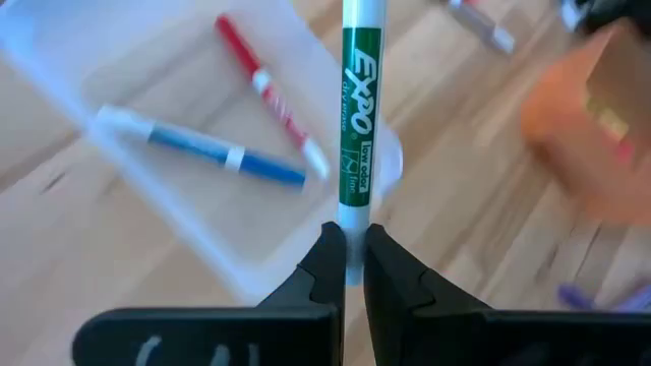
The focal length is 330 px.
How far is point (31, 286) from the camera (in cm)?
18.4
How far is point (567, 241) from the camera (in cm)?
34.1
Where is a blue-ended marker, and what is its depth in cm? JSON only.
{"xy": [234, 157], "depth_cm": 22.8}
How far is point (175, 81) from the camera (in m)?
0.218
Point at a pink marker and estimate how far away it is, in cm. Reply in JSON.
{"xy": [256, 72], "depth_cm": 23.2}
